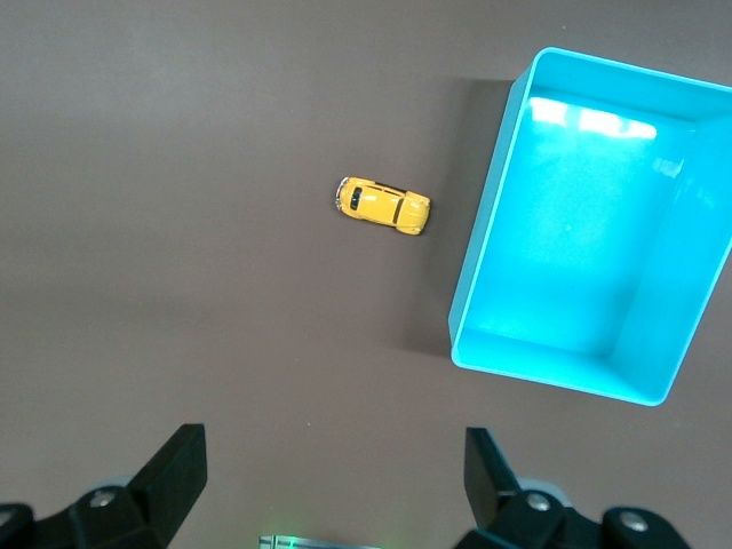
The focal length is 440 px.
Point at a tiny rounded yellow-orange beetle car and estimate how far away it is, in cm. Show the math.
Position in the image: (382, 205)
Endpoints: (336, 191), (427, 218)
Span in pixels = √((427 − 336)² + (218 − 191)²) = 95 px
Physical span ≈ 11.1 cm
Depth = focal length × physical span ÷ span in pixels = 440 × 11.1 ÷ 95 = 51.4 cm
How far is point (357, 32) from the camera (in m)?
0.485
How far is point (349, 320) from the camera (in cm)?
57.0
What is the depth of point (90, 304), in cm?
57.5
